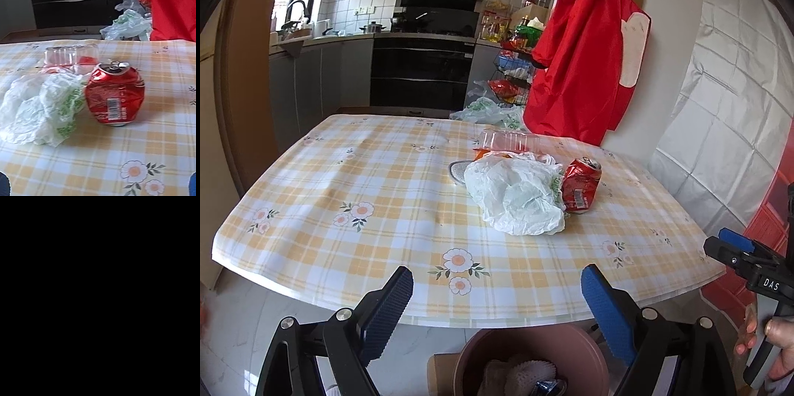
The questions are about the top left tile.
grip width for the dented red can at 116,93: 4 inches
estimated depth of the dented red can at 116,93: 15 inches
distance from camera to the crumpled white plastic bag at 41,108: 14 inches
